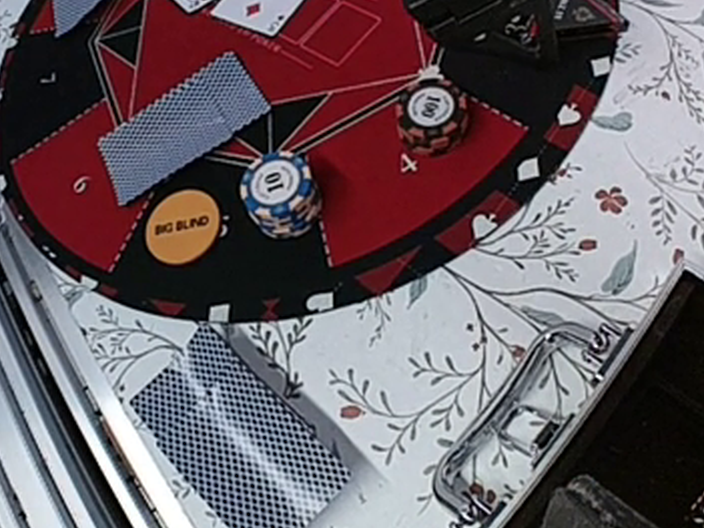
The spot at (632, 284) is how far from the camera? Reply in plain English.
Seen from the camera, the spot at (632, 284) lies at a depth of 32.9 cm.

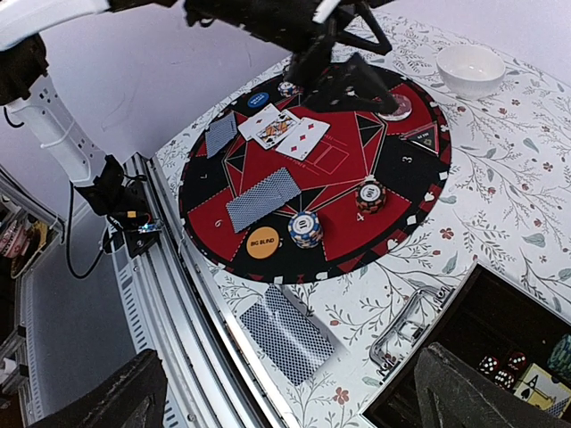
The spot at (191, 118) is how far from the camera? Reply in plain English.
Seen from the camera, the spot at (191, 118) lies at a depth of 72.3 cm.

